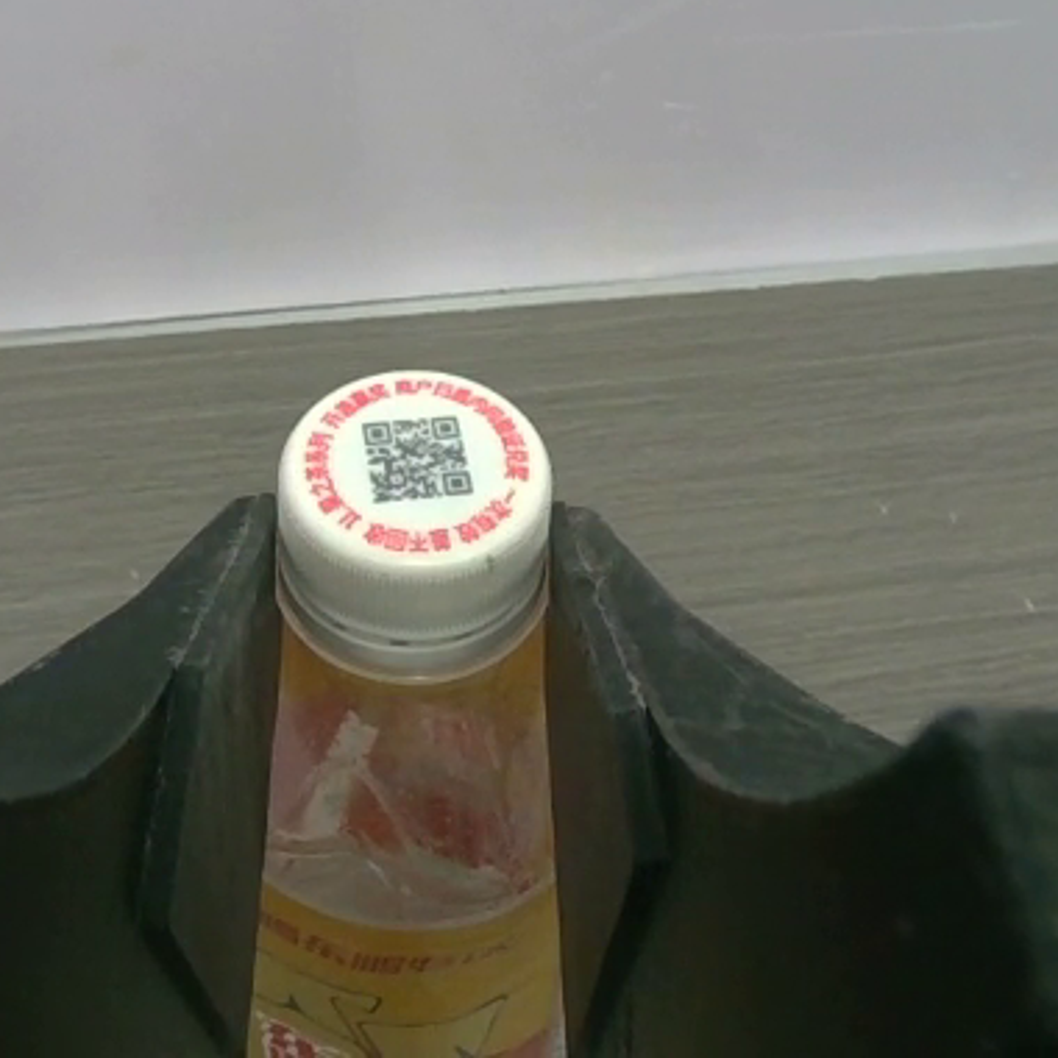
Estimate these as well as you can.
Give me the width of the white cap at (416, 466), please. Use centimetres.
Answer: My estimate is 2.9cm.
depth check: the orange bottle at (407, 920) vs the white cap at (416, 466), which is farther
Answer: It's the orange bottle.
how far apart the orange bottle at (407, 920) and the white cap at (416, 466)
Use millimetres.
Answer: 64mm or so.
